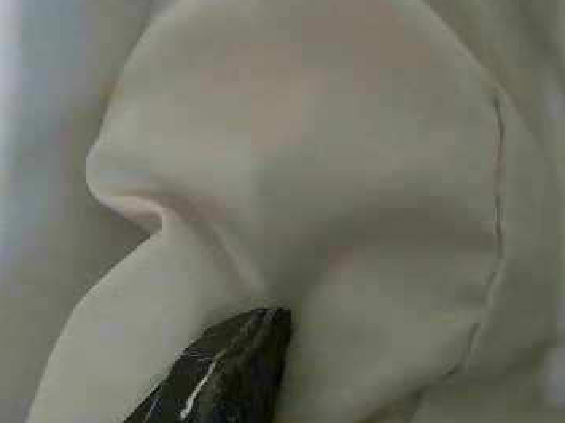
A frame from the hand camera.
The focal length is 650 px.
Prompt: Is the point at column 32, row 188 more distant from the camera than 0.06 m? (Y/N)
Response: Y

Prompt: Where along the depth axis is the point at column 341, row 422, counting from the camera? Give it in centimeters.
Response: ~9.7 cm

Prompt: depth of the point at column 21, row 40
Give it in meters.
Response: ~0.129 m

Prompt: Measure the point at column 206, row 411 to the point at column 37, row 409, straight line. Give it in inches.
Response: ~1.3 in

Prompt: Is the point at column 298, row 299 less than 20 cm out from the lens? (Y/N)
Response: Y

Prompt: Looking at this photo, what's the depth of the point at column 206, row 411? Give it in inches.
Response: ~3.1 in

